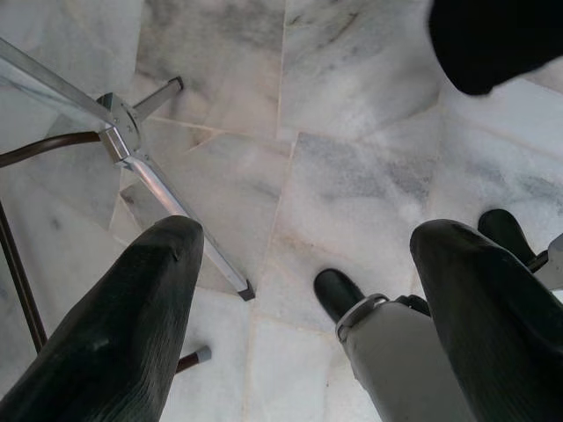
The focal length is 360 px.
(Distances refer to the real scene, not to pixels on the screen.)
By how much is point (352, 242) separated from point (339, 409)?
0.956 ft

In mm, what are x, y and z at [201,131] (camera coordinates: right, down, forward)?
(-165, -160, 705)

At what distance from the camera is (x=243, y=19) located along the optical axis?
0.723 m

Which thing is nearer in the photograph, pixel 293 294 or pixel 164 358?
pixel 164 358

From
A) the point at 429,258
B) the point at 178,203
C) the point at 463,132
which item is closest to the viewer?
the point at 429,258

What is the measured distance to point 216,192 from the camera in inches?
27.08

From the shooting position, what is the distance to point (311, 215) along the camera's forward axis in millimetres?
664

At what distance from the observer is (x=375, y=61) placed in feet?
2.258

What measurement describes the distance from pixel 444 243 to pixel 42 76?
315mm

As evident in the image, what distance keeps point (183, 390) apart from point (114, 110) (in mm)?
512

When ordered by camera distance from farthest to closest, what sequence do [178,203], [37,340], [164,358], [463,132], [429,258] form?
[463,132] > [37,340] > [178,203] > [429,258] > [164,358]

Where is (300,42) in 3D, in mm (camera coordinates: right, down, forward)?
(31, -337, 707)

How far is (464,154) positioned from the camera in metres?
0.650

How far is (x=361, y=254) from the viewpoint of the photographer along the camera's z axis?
64.7 centimetres

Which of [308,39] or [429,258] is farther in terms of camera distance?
[308,39]

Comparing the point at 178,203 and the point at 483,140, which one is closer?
the point at 178,203

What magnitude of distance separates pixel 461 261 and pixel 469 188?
64.0 cm

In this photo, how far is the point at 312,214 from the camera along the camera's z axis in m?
0.664

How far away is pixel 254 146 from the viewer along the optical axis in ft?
2.269

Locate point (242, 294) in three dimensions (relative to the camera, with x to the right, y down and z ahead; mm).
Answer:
(-75, 145, 631)

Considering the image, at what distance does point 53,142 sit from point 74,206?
0.143 metres

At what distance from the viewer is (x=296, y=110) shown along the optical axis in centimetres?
69.2

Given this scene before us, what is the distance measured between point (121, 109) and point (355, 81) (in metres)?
0.455
